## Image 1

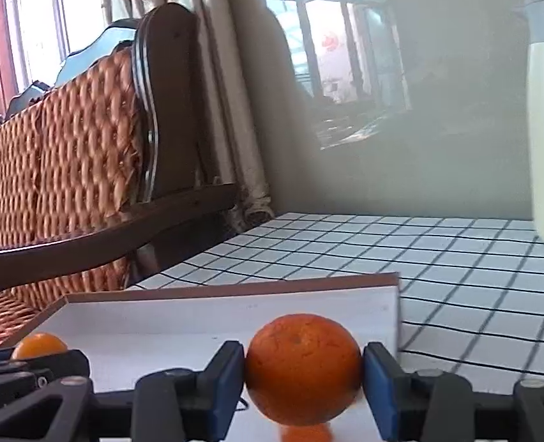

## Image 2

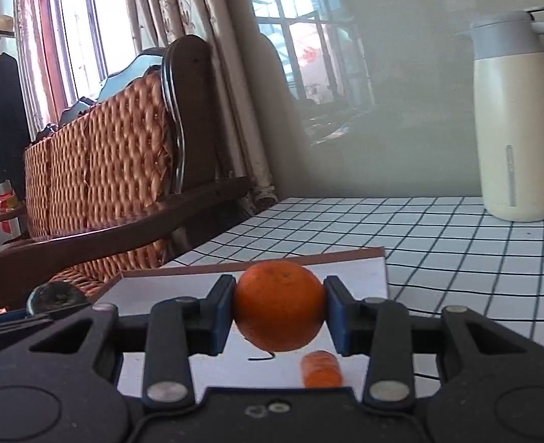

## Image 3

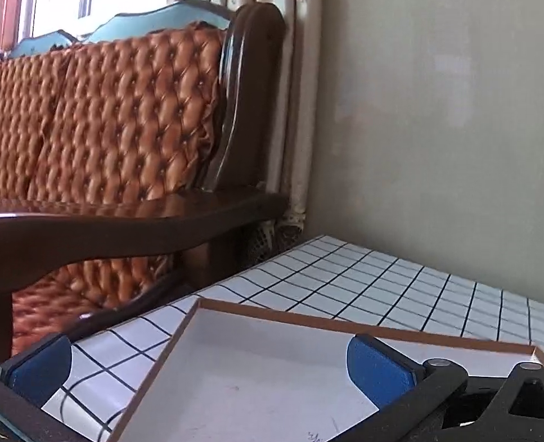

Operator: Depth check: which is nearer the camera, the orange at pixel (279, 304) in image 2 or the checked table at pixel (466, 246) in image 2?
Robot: The orange
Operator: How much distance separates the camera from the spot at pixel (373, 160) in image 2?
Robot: 689 mm
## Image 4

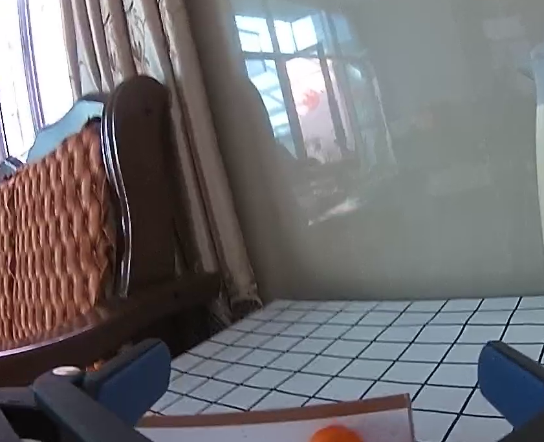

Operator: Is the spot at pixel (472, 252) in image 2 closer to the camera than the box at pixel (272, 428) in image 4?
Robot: Nope
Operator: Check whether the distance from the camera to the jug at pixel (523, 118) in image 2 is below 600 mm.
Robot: Yep
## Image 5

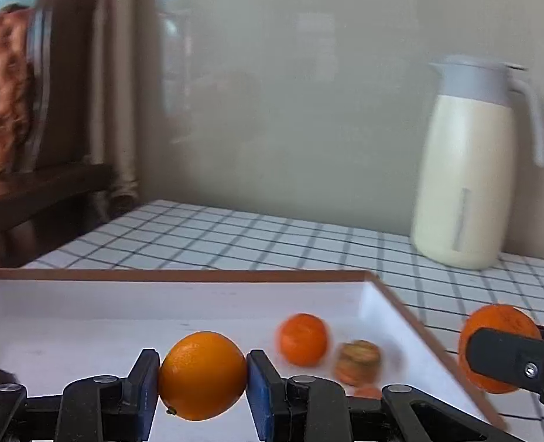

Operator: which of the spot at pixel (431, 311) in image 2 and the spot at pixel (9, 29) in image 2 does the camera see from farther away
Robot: The spot at pixel (9, 29) in image 2
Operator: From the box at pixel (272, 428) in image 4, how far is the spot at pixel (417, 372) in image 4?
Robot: 162 mm
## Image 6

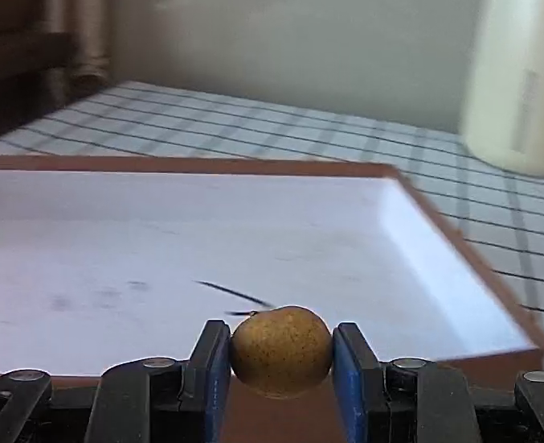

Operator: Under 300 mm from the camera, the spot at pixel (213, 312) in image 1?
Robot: Nope
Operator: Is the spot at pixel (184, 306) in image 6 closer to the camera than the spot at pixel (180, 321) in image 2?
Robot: Nope
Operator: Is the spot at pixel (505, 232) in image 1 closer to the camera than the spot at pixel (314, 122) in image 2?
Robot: Yep
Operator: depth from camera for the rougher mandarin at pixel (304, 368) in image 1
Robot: 121 mm
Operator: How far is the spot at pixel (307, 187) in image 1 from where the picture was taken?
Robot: 812 mm
